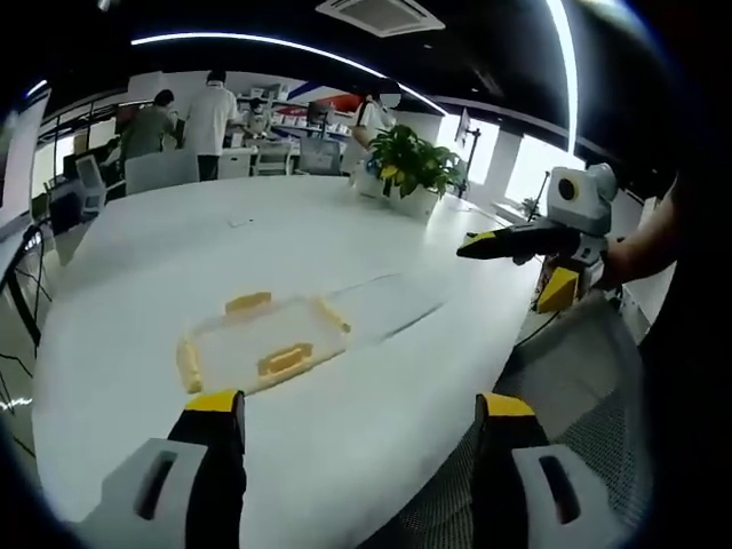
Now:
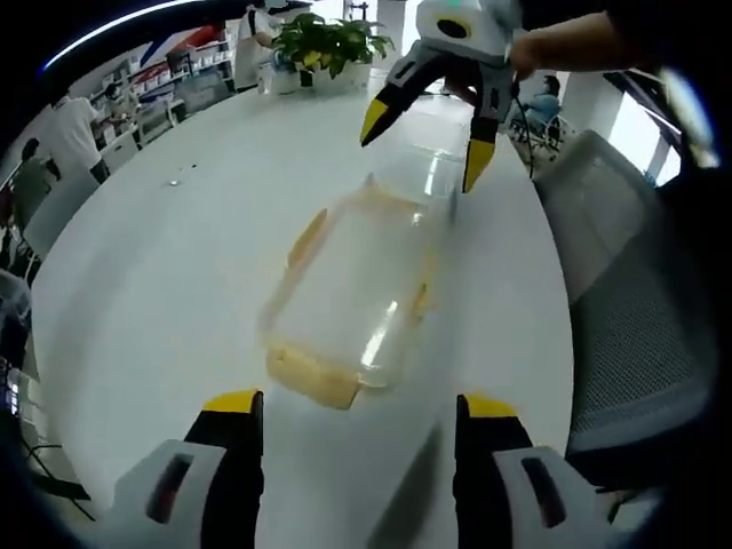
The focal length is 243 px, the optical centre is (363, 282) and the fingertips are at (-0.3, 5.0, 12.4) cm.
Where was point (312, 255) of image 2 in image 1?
[249, 316]
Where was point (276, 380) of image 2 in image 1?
[178, 368]
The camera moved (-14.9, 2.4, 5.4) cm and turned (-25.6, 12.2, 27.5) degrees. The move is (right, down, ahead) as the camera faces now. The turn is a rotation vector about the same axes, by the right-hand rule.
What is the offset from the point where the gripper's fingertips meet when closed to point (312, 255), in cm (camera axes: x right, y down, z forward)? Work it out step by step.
Same point in image 1: (249, 316)
Lens distortion: small
Corrected for the turn = (249, 316) rotated by (25.6, -12.2, -27.5) degrees = (188, 276)
Shift in x = 188 - 312 = -124 px
Pixels from centre = 188 - 363 = -175 px
Depth = (focal length * move right - pixels from centre * move ahead) / shift = (243 * (-14.9) - (-175) * 5.4) / (-124) = (-3620.7 - (-945)) / (-124) = -2675.7 / (-124) = 21.6 cm
Right of the camera = (x - centre x) * depth / focal length = (312 - 363) * 21.6 / 243 = -4.5 cm
Down from the camera = (y - centre y) * depth / focal length = (255 - 282) * 21.6 / 243 = -2.4 cm
From the fingertips = (right, down, depth) - fingertips = (-4.5, -2.4, 21.6) - (-0.3, 5.0, 12.4) = (-4.2, -7.4, 9.2) cm
Would the fingertips close on that exact spot? no
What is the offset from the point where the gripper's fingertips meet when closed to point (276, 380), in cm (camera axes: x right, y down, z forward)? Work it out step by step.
Same point in image 1: (178, 368)
Lens distortion: too large to triangulate
Depth ≈ 14.8 cm
Right of the camera ≈ -5.9 cm
Down from the camera ≈ 6.7 cm
From the fingertips = (right, down, depth) - fingertips = (-5.9, 6.7, 14.8) - (-0.3, 5.0, 12.4) = (-5.6, 1.7, 2.4) cm
Would the fingertips close on that exact spot? no
